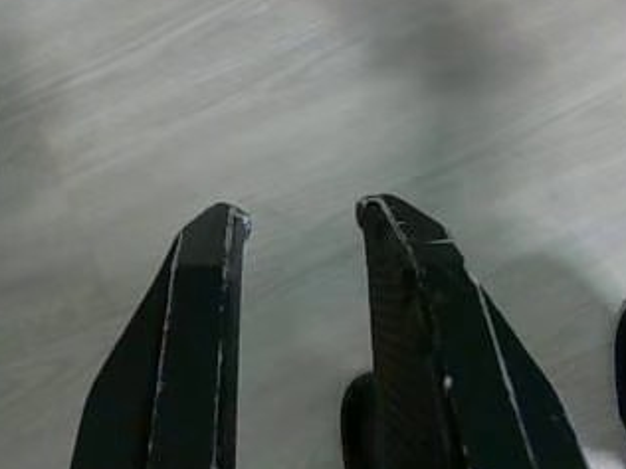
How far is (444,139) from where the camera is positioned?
68.8 cm

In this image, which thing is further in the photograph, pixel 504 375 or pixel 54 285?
pixel 54 285

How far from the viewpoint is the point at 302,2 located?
68.7 cm

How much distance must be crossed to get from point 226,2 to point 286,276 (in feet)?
0.80

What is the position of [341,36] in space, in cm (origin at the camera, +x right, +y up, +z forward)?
(2.5, 17.1, 68.7)

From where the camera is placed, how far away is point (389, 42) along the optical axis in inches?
27.05

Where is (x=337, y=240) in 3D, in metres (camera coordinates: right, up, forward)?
(0.020, -0.004, 0.688)

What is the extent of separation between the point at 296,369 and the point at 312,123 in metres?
0.21

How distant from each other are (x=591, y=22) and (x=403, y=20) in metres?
0.16

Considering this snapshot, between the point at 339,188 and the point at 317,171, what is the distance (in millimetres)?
24

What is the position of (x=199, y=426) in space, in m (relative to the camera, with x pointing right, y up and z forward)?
(-0.010, -0.016, 0.071)

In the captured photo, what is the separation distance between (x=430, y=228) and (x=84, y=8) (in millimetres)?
658

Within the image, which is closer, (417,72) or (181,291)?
(181,291)

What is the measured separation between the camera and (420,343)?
0.08m

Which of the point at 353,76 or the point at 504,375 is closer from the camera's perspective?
the point at 504,375

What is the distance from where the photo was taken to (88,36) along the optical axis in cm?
68.7

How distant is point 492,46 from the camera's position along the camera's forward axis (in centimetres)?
68.7

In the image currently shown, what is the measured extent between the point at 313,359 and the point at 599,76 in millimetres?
337

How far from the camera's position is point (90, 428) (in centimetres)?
7.2

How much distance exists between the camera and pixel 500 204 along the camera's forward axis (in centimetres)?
68.8

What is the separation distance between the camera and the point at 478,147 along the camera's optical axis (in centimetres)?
68.8
